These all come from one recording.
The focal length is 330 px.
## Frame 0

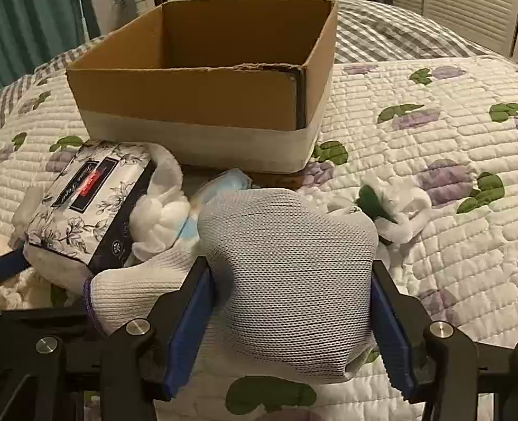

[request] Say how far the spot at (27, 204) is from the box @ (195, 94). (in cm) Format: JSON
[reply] {"estimate_cm": 21.5}
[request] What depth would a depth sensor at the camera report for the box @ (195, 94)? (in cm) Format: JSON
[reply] {"estimate_cm": 21.5}
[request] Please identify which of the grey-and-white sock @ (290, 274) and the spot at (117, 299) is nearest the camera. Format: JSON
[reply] {"estimate": "grey-and-white sock @ (290, 274)"}
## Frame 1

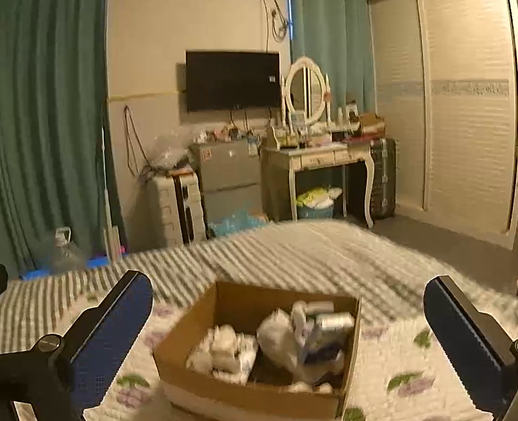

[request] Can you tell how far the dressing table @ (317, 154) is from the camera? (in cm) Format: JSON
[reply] {"estimate_cm": 223.5}
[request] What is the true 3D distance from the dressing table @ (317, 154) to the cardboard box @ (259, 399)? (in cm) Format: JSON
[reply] {"estimate_cm": 206.4}
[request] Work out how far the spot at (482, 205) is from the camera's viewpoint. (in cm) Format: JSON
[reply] {"estimate_cm": 197.4}
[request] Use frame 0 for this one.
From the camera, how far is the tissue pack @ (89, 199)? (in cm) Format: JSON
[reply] {"estimate_cm": 19.8}
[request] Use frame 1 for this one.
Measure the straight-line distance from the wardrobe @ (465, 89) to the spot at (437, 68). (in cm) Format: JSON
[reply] {"estimate_cm": 29.9}
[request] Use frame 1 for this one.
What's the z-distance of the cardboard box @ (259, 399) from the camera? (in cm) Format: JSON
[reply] {"estimate_cm": 29.8}
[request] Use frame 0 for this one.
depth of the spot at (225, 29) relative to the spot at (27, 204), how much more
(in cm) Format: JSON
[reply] {"estimate_cm": 7.3}
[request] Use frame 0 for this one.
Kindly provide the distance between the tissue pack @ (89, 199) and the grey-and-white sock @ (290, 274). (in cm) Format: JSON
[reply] {"estimate_cm": 16.1}
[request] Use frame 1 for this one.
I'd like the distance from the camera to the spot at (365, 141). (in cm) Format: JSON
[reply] {"estimate_cm": 238.4}
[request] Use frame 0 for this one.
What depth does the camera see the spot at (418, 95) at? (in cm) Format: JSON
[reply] {"estimate_cm": 30.6}
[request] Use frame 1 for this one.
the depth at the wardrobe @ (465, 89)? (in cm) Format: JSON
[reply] {"estimate_cm": 187.9}
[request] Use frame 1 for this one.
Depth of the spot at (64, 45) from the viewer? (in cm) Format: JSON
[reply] {"estimate_cm": 173.8}
